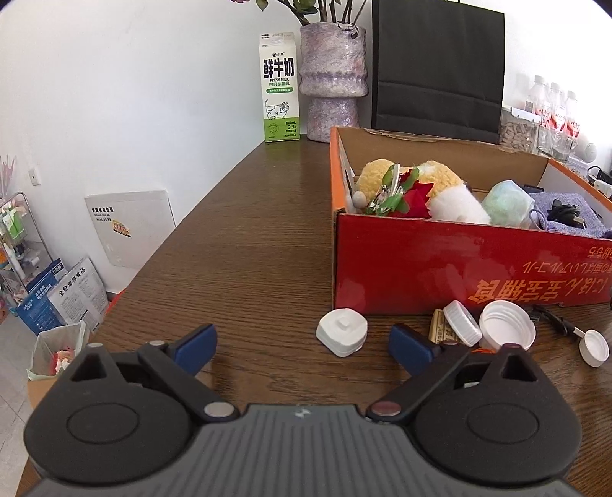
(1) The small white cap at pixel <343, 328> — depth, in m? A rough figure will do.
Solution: 0.16 meters.
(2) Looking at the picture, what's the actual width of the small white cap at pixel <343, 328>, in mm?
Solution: 28 millimeters.
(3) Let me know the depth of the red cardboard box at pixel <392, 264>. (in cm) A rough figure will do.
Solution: 14 centimeters.
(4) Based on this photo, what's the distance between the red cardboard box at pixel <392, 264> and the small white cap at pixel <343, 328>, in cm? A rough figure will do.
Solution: 5 centimeters.
